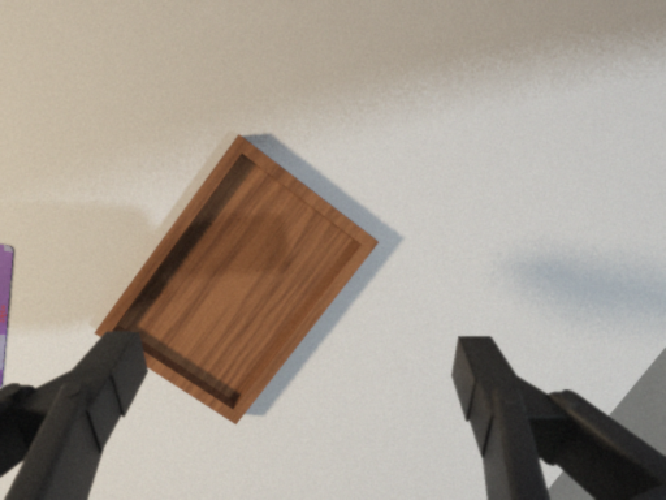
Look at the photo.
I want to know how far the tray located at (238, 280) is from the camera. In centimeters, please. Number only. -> 26.4
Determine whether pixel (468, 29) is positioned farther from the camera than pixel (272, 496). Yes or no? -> No
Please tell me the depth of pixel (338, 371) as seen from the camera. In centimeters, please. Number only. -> 28.1
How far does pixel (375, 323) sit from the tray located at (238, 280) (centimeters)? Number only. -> 8.5
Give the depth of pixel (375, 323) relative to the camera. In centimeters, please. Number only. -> 27.7
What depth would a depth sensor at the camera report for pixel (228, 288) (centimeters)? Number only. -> 26.4
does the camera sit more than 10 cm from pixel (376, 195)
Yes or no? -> Yes
